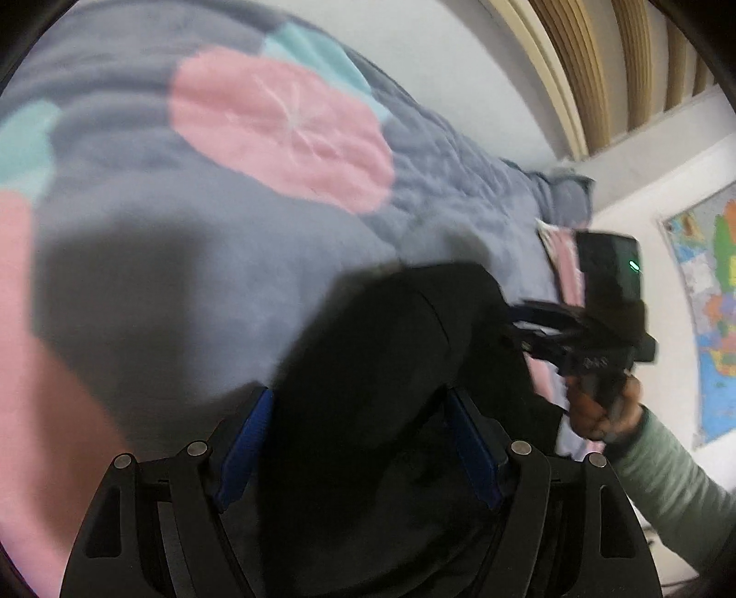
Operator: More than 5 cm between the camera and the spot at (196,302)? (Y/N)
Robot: Y.
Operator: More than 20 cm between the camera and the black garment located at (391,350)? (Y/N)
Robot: N.
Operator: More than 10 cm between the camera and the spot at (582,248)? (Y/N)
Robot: Y.
